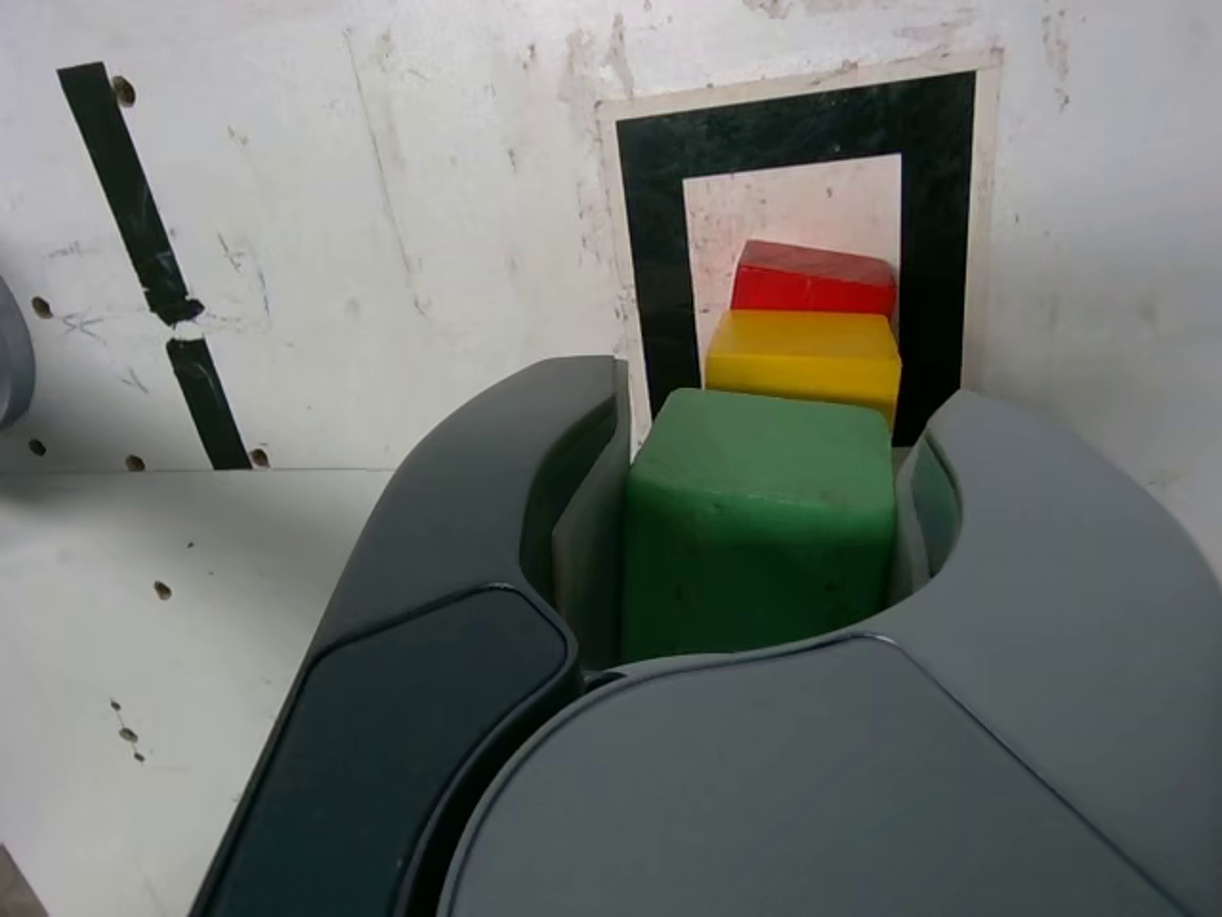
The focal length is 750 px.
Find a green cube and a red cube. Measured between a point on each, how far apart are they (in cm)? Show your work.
Green cube: pixel (718, 543), depth ≈ 11.0 cm
Red cube: pixel (787, 277), depth ≈ 18.8 cm
Offset in the image plane ≈ 6.5 cm
Depth offset = 18.8 − 11.0 = 7.8 cm
Distance = √(offset in the image plane² + depth offset²) = √(6.5² + 7.8²) = 10.2 cm
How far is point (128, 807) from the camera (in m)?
0.448
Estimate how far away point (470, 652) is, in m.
0.070
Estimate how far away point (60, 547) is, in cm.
36.0
